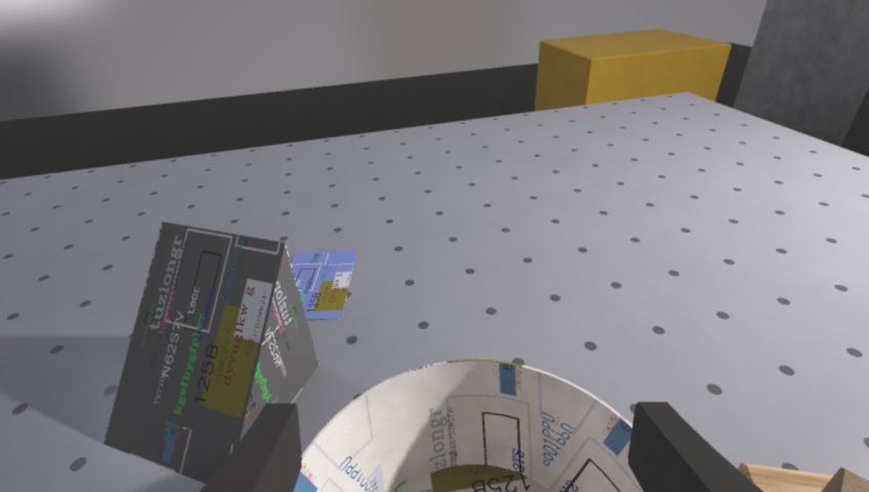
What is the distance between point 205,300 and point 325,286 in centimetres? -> ~11.5 centimetres.
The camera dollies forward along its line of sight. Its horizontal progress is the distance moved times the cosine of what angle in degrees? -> ~34 degrees.
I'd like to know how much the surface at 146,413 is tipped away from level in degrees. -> ~48 degrees.
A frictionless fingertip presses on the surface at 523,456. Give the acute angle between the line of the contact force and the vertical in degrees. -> ~74 degrees.
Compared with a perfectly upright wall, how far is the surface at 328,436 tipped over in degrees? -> ~16 degrees.
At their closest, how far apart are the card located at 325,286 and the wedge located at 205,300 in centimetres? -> ~2.4 centimetres.
